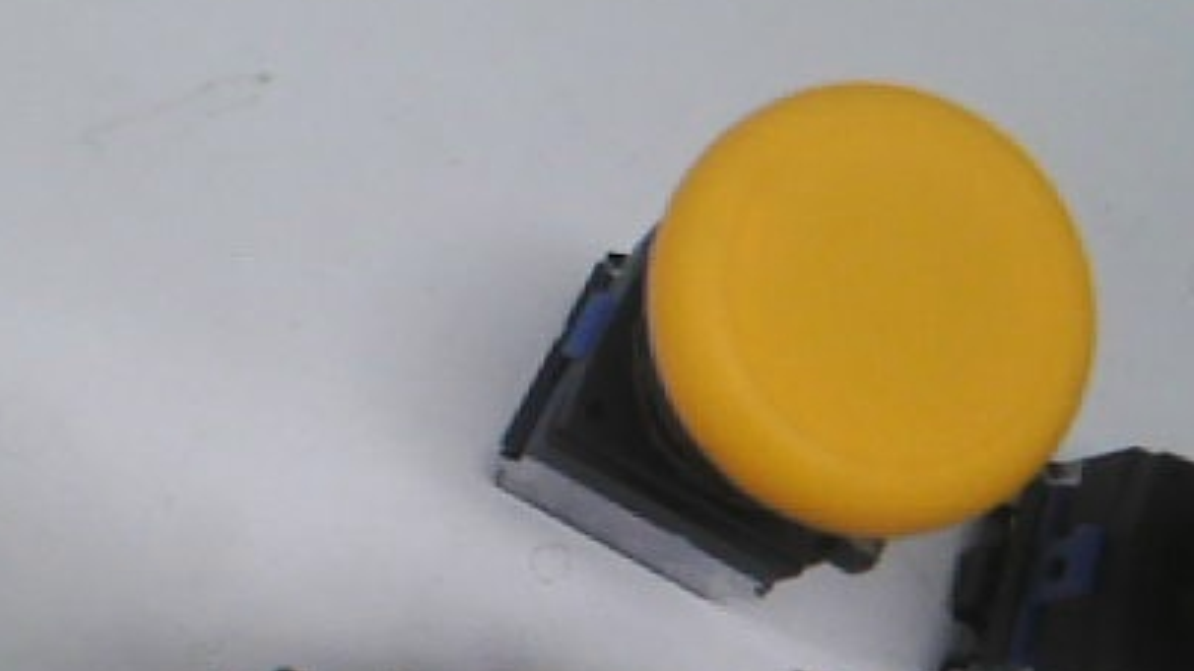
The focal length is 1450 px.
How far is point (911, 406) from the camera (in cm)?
11.8
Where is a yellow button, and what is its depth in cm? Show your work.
Location: (870, 270)
Edges: (870, 84), (870, 533)
Size in pixels = 533 - 84 = 449 px
Real size: about 3.8 cm
Depth = focal length * real size / size in pixels = 1450 * 3.8 / 449 = 12.3 cm
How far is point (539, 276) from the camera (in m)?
0.194
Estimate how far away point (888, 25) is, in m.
0.210
